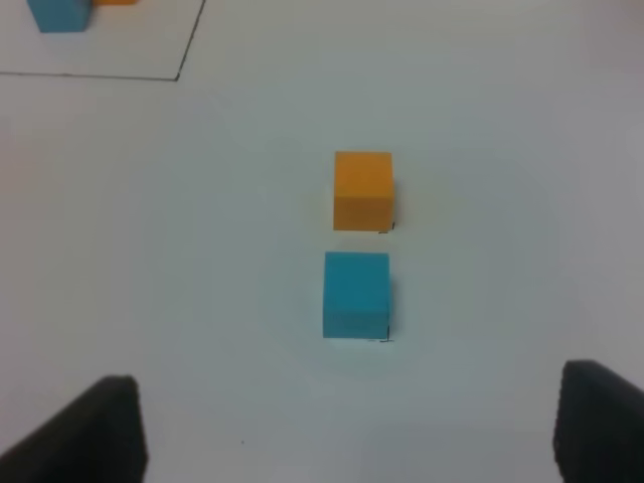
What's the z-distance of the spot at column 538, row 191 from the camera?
Seen from the camera, the spot at column 538, row 191 lies at a depth of 46.3 cm.
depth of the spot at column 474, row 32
From where the picture was taken, the spot at column 474, row 32 is about 56.4 cm away.
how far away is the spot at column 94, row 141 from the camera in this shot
Measured from the camera, the spot at column 94, row 141 is 49.1 cm away.
